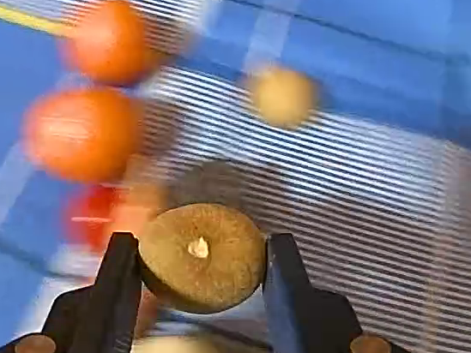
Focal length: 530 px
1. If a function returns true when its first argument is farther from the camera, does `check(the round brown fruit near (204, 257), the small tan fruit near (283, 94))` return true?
No
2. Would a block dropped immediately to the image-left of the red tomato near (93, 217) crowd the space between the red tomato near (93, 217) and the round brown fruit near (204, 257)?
No
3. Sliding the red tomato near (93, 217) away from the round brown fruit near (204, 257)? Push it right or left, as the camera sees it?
Left
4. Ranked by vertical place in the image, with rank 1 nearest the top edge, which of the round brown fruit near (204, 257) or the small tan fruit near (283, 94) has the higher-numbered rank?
The round brown fruit
